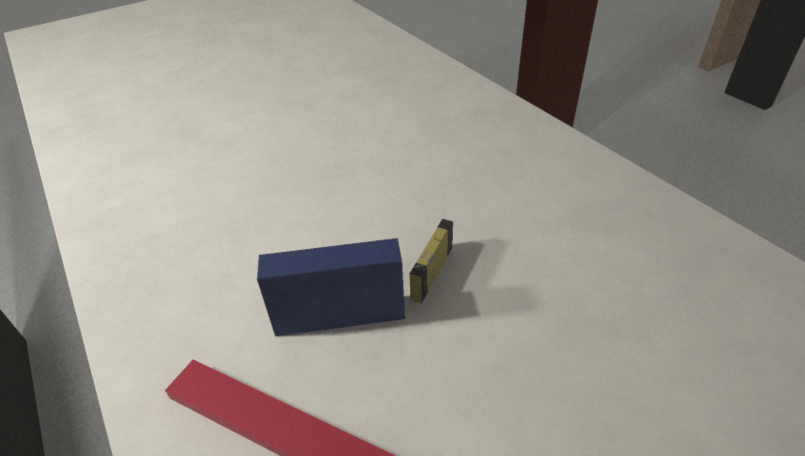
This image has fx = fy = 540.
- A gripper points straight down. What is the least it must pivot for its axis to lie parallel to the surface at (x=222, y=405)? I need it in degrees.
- about 90°
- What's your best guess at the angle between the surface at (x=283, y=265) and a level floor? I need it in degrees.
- about 0°
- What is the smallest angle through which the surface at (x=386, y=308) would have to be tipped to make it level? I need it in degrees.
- about 90°
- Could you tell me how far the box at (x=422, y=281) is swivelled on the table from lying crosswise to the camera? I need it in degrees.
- about 65°
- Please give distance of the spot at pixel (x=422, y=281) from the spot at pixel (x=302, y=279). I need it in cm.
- about 11.2 cm
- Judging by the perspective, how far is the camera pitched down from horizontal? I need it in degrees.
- about 42°
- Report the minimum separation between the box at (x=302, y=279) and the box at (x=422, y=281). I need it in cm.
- about 0.8 cm
